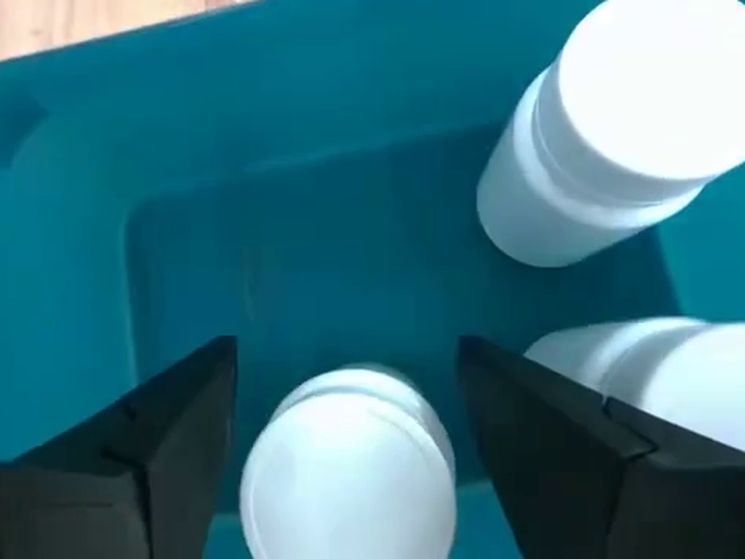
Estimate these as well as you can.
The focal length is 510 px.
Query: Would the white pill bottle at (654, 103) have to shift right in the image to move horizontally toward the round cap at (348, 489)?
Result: no
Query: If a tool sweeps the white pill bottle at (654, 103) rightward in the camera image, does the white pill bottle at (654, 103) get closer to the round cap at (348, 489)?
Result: no
